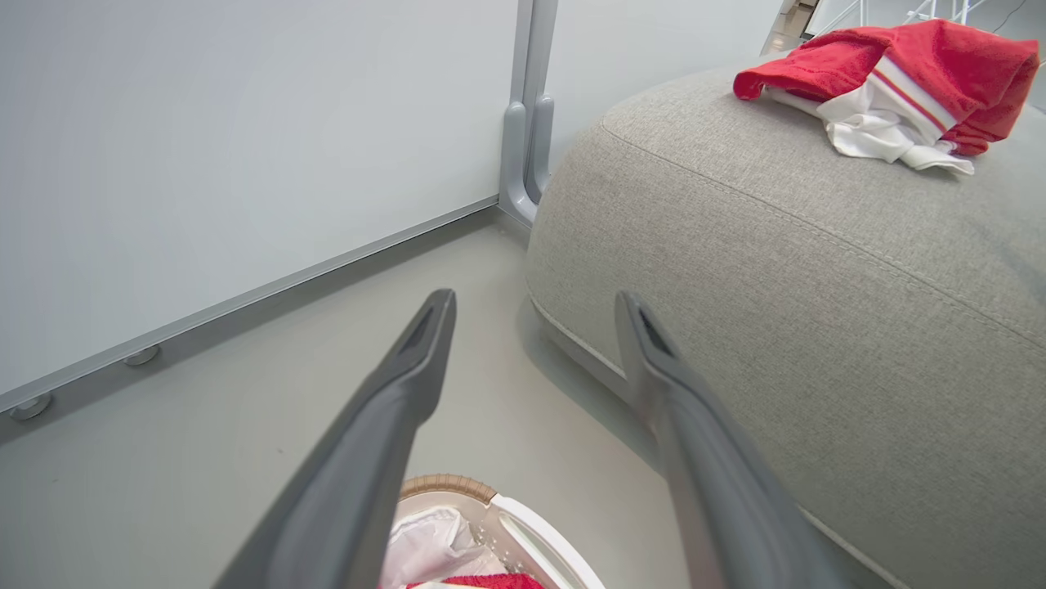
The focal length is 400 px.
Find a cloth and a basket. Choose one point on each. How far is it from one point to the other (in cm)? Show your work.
Cloth: pixel (920, 87), depth ≈ 27.1 cm
Basket: pixel (535, 553), depth ≈ 27.4 cm
Difference in the image plane ≈ 43.0 cm
Depth difference = 27.4 - 27.1 = 0.3 cm
Distance = sqrt(difference in the image plane^2 + depth difference^2) = sqrt(43.0^2 + 0.3^2) = 43.0 cm
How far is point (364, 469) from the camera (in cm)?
6.1
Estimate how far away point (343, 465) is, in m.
0.061
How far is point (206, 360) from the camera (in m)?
0.488
